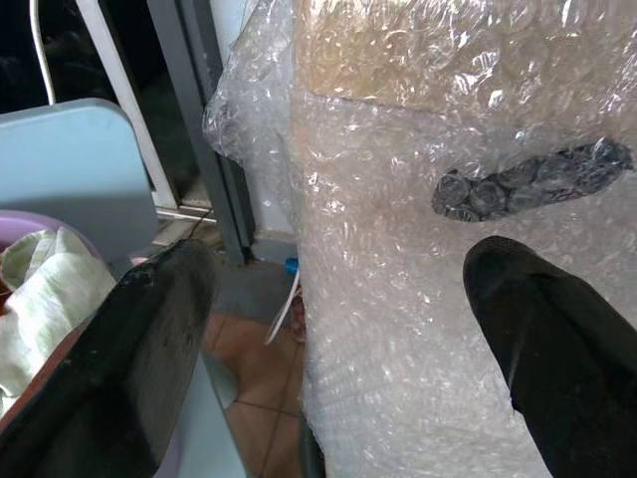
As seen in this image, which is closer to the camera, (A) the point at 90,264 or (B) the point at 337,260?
(B) the point at 337,260

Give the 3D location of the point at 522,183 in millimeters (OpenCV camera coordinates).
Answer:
(61, -17, 123)

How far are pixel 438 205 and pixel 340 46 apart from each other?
5.9 centimetres

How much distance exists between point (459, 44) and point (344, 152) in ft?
0.160

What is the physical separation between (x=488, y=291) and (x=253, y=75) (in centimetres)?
10.9

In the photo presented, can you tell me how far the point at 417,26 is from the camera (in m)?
0.110

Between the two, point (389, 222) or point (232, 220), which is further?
point (232, 220)

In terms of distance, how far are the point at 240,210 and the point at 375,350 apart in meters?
0.738

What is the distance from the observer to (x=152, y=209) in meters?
0.451

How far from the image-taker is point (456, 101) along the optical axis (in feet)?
0.381

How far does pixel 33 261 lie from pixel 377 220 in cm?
28.5

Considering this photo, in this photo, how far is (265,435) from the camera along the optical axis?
2.697 feet

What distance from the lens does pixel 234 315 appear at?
3.068 feet

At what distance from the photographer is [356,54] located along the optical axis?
0.120 meters

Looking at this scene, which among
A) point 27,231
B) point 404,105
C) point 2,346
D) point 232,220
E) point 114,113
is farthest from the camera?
point 232,220

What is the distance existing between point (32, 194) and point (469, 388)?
41.2 centimetres

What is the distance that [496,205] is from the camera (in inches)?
5.06

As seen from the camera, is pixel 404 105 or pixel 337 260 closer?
pixel 404 105

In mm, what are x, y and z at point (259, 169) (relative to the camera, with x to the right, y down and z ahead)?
(-29, -32, 191)

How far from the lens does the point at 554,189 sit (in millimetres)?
121

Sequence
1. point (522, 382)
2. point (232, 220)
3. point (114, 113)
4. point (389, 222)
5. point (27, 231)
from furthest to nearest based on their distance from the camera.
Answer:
1. point (232, 220)
2. point (114, 113)
3. point (27, 231)
4. point (389, 222)
5. point (522, 382)

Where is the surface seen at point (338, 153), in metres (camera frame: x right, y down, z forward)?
(0.006, -0.029, 0.141)

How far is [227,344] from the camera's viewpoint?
0.903 m
